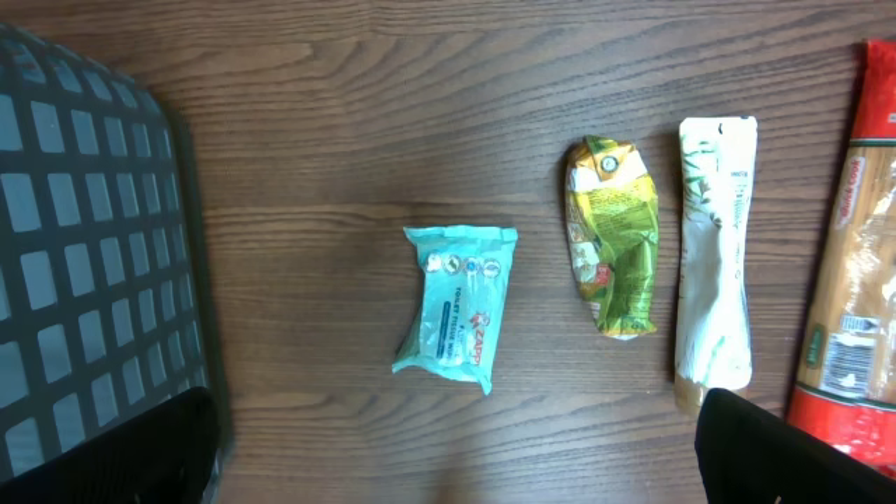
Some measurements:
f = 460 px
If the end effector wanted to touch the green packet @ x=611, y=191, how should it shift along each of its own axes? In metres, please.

0.105 metres to the right, then 0.021 metres down, then 0.210 metres forward

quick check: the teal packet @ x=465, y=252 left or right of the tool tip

Right

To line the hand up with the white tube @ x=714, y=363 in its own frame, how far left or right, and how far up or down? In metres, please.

0.183 metres to the right, then 0.132 metres down

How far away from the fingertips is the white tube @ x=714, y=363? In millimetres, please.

286 millimetres

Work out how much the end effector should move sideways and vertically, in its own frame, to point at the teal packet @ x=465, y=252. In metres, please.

0.012 metres to the right, then 0.077 metres down

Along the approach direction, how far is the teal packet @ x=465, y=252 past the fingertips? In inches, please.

9.3 inches

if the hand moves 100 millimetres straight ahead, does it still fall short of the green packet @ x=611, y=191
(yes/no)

Yes

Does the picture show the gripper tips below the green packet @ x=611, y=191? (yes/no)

Yes

